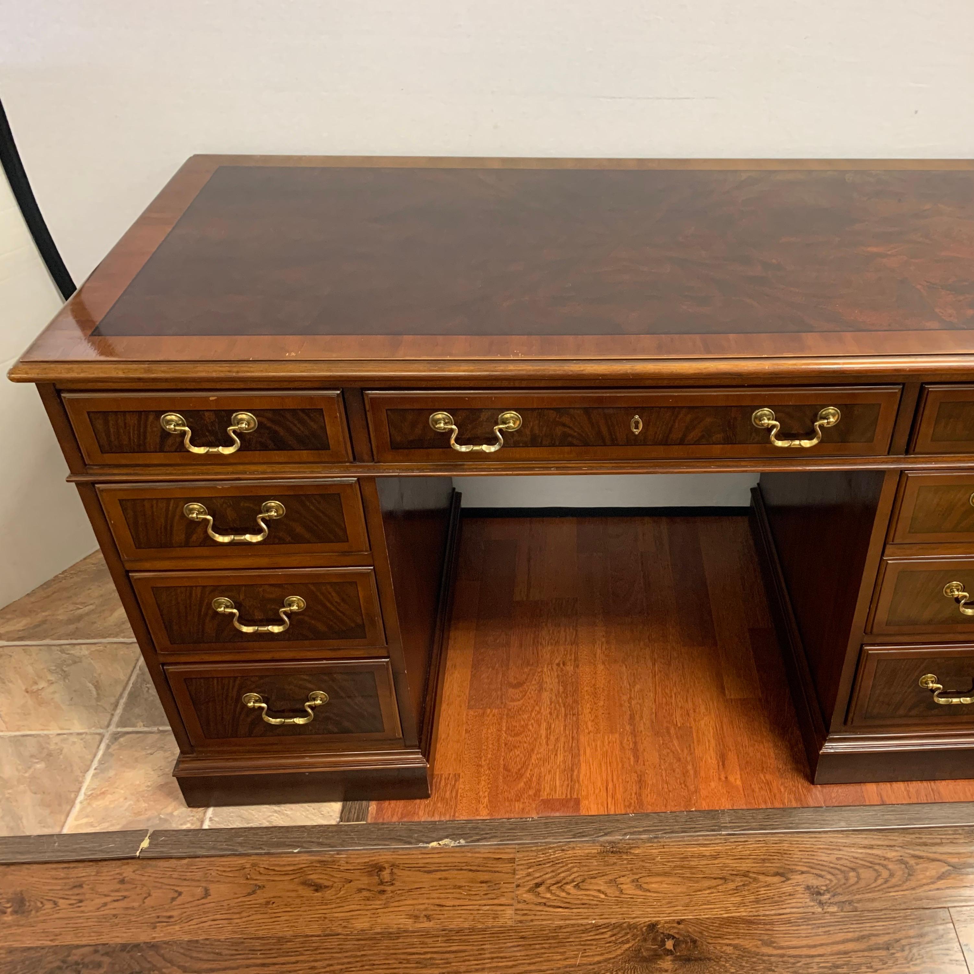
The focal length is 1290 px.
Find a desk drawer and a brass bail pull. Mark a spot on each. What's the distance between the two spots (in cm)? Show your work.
Desk drawer: at (632, 425), depth ≈ 164.9 cm
Brass bail pull: at (231, 431), depth ≈ 161.7 cm
Difference in the image plane ≈ 50.3 cm
Depth difference = 164.9 − 161.7 = 3.2 cm
Straight-line distance = √(difference in the image plane² + depth difference²) = √(50.3² + 3.2²) = 50.4 cm
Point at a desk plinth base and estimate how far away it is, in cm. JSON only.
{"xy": [303, 778], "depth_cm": 199.4}
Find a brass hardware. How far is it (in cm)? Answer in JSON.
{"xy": [229, 538], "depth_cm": 171.2}
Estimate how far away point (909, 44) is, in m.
2.04
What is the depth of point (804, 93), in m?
2.08
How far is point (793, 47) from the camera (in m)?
2.03
